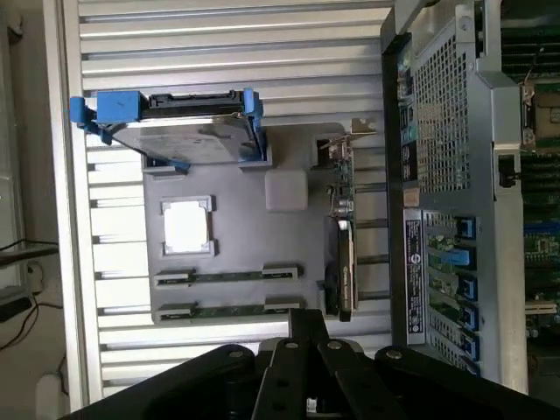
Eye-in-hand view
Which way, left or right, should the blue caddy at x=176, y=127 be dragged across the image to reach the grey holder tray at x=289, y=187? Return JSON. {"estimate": "right"}
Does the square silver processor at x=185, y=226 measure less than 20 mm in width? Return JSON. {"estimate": false}
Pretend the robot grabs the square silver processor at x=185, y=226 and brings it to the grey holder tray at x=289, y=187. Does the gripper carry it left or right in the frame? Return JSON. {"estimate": "right"}
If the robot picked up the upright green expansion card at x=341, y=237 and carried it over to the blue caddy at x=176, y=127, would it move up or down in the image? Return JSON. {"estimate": "up"}
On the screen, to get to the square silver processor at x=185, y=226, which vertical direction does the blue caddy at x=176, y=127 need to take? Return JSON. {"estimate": "down"}
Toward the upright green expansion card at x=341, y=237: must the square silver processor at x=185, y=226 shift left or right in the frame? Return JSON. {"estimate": "right"}
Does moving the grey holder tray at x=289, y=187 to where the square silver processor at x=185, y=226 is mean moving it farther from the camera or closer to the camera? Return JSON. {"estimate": "farther"}
